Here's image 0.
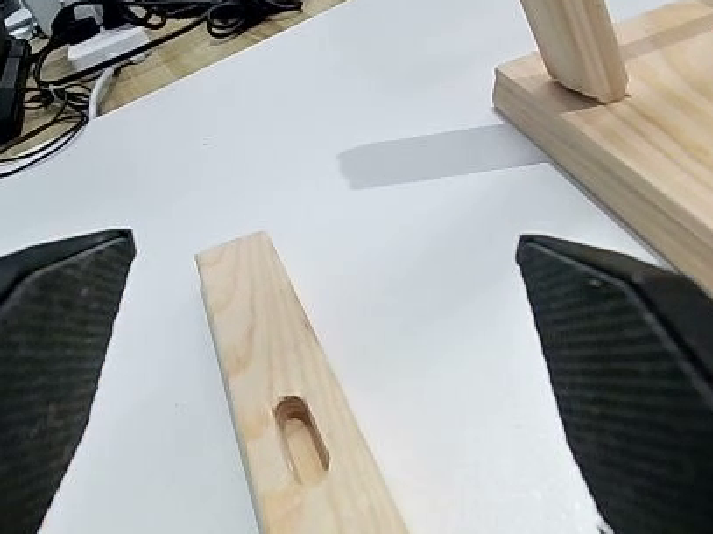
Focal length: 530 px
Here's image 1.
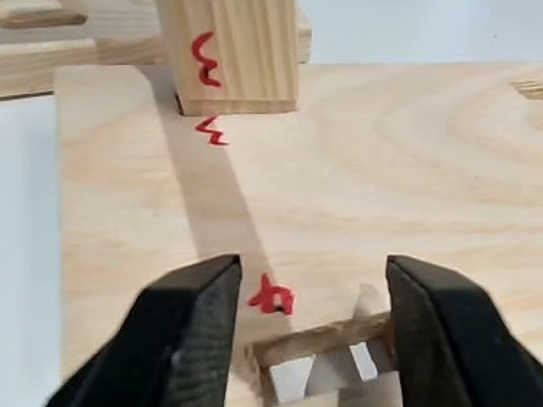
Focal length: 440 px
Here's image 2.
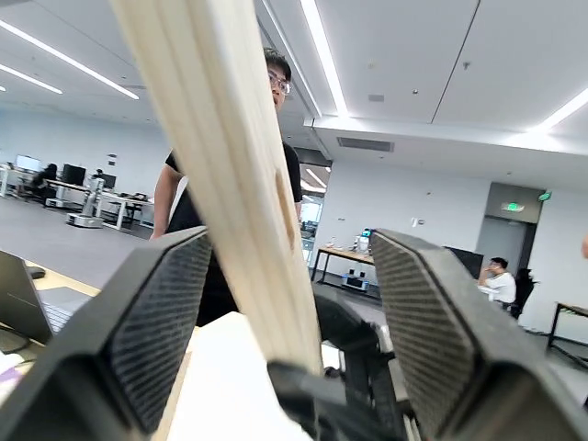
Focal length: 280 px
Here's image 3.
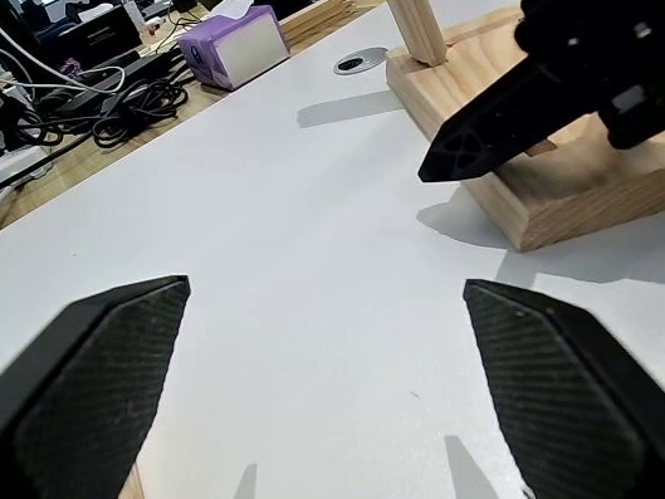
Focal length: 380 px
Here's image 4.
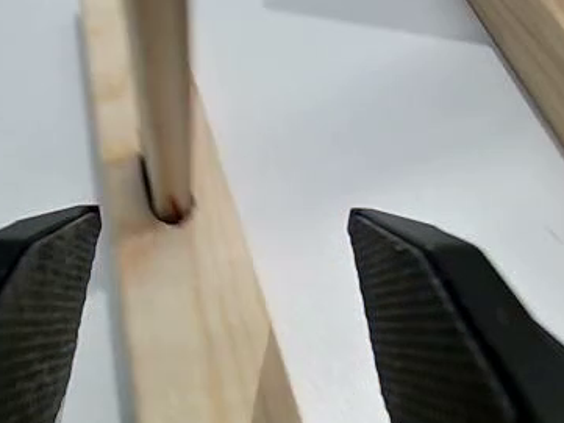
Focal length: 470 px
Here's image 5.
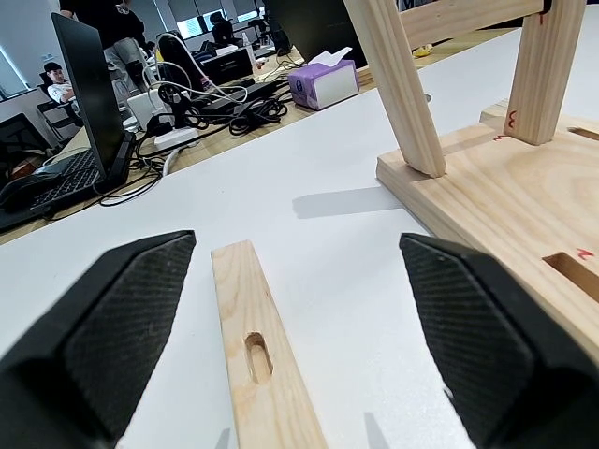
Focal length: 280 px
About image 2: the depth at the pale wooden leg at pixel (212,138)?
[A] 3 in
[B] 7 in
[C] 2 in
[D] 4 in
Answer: A
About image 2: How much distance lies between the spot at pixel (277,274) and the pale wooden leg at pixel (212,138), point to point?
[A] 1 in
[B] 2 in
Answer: B
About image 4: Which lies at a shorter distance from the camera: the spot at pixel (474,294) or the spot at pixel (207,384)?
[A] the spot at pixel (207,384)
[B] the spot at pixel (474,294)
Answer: B
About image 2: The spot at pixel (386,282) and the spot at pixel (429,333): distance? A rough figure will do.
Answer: 1 in
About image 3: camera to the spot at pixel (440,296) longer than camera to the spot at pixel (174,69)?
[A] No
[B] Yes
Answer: A
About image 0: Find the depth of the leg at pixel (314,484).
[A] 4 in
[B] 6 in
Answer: B
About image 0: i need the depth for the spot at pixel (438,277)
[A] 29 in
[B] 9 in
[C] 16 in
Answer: B
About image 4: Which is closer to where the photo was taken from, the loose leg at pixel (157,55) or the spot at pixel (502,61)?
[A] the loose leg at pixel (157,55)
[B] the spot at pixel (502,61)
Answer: A
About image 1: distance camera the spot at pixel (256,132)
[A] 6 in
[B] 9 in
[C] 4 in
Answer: A
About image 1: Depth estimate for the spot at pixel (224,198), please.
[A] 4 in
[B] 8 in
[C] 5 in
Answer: C
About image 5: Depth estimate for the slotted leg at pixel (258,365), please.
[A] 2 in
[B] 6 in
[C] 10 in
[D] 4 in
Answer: B
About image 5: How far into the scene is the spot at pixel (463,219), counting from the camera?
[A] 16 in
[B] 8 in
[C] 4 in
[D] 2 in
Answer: B
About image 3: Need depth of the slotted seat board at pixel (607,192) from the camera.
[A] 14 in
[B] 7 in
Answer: B
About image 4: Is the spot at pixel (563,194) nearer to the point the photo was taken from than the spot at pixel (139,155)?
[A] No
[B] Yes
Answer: A
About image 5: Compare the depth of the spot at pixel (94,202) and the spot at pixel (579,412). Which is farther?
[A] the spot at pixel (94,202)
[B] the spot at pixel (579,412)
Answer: A
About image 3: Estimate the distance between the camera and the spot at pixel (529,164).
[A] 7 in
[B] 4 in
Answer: A
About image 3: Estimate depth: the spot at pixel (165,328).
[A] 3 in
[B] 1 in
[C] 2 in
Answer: A
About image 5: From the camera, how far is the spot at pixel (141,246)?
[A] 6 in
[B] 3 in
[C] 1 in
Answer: B
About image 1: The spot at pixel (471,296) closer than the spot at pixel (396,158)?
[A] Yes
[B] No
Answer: A
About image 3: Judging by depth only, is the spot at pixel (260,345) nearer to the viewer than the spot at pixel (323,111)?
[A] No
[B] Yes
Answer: B
